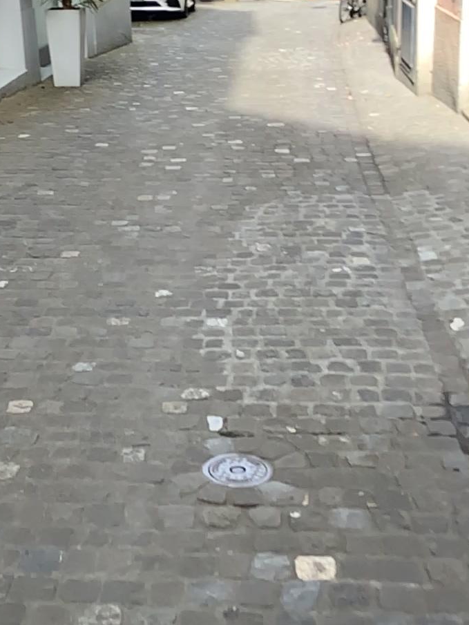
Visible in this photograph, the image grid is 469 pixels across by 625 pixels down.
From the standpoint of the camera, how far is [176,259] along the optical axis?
473cm

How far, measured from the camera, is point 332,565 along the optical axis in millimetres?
2621

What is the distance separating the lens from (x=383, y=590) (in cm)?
253

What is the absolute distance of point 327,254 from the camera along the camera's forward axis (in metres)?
4.79

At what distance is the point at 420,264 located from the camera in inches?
182

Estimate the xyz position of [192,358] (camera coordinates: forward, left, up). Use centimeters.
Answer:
(376, 14, -15)

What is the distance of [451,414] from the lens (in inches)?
131

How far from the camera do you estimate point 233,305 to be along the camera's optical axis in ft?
13.8

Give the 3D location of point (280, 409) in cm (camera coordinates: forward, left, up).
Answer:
(340, -14, -29)

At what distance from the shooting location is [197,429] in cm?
327

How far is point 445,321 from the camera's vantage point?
4023 millimetres
